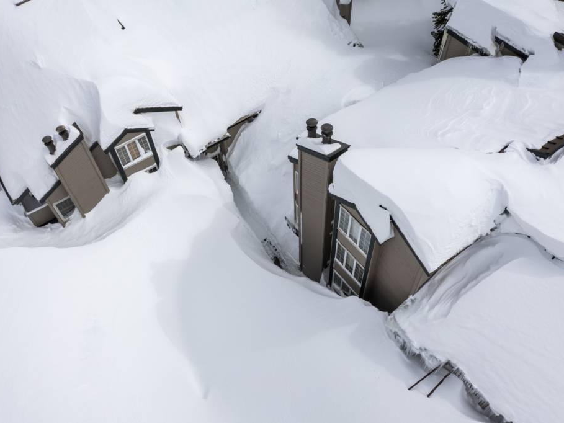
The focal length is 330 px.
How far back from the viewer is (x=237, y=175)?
1881 centimetres

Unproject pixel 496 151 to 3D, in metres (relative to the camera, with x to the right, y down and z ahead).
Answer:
(6.37, -1.78, 9.70)

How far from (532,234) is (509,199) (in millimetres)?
982

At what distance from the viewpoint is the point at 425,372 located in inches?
333

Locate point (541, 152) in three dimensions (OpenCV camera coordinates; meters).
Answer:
(7.36, -1.68, 9.21)

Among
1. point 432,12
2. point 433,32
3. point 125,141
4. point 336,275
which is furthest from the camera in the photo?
point 432,12

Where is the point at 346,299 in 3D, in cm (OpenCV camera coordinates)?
(215, 293, 1095)

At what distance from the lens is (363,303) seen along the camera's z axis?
10.8m

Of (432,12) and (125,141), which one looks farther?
(432,12)

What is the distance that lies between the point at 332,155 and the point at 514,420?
740cm

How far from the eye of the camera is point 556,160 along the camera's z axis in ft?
29.6

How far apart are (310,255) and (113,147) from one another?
10.6m

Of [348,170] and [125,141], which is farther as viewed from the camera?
[125,141]

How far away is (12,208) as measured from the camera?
1913 centimetres

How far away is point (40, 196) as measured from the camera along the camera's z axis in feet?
52.1

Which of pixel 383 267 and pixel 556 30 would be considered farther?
pixel 556 30

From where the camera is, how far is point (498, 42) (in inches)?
570

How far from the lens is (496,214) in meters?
8.32

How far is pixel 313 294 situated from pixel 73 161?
41.4 ft

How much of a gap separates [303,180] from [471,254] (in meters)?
5.47

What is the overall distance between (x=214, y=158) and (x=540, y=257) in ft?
54.7

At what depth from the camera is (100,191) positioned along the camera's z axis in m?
17.1

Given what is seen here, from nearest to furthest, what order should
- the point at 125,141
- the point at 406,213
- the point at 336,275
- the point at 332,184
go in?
the point at 406,213 < the point at 332,184 < the point at 336,275 < the point at 125,141
